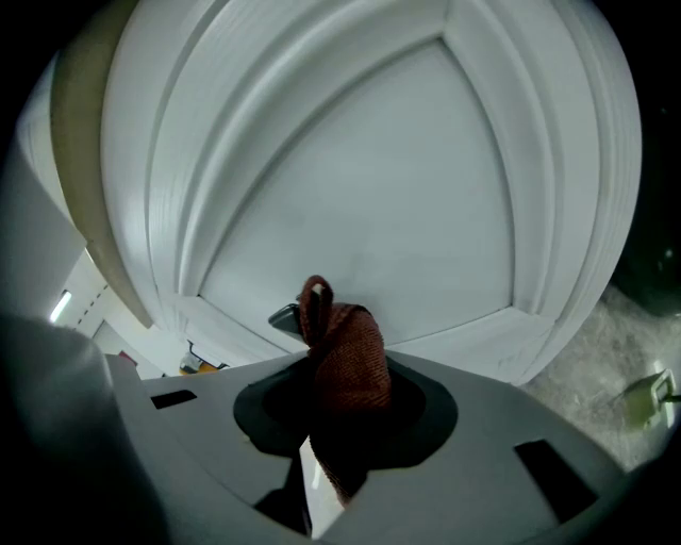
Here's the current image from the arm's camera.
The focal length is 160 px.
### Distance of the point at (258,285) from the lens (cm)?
About 8.1cm

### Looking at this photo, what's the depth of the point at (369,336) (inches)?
About 3.3in

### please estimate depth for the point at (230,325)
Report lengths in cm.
About 12.0cm

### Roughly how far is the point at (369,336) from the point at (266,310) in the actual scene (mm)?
About 66mm

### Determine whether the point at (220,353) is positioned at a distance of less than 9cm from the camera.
No

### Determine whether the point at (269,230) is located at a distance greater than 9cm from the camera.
No

